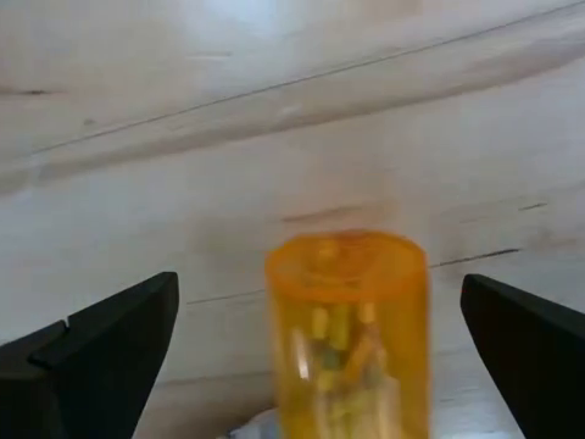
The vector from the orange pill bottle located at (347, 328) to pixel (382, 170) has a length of 4.5 centimeters.
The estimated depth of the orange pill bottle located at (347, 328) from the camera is 11.0 centimeters.
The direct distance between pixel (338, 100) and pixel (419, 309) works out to 6.5 centimeters.
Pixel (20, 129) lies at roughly 11.6 centimeters from the camera.
